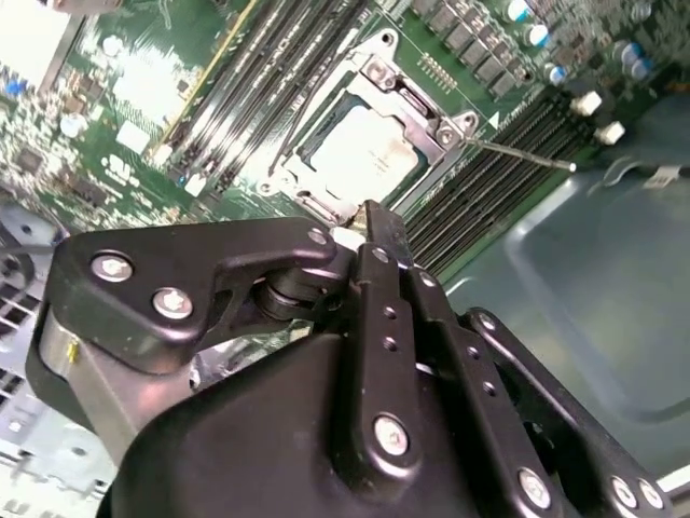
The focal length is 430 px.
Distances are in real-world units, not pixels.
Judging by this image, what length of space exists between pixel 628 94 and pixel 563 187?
52 mm

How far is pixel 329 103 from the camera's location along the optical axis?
20.5 cm

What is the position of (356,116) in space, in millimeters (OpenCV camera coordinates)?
(6, -66, 203)

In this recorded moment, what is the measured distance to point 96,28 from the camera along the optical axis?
0.19m

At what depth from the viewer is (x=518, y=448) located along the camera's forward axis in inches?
2.91

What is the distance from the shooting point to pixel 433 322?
106 millimetres

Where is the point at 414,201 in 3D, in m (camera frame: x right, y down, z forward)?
(0.038, -0.029, 0.232)

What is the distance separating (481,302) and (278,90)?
0.15 meters

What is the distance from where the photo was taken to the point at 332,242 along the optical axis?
0.391 ft

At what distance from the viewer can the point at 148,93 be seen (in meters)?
0.20

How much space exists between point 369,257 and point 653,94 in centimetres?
18.7

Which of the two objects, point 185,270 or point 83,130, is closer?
point 185,270

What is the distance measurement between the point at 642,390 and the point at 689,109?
134 mm

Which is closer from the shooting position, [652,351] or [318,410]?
[318,410]

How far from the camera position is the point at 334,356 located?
3.40 inches

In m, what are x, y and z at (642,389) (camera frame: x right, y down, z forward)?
(0.102, 0.045, 0.144)

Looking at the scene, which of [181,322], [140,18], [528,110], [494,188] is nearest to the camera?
[181,322]

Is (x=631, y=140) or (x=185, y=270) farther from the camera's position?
(x=631, y=140)

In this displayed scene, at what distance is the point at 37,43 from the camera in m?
0.18

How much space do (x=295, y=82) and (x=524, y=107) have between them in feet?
0.37

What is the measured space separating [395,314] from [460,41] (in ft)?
0.48

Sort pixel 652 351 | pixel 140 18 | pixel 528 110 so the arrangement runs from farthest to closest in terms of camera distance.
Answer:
pixel 528 110 → pixel 140 18 → pixel 652 351

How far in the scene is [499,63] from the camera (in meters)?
0.19
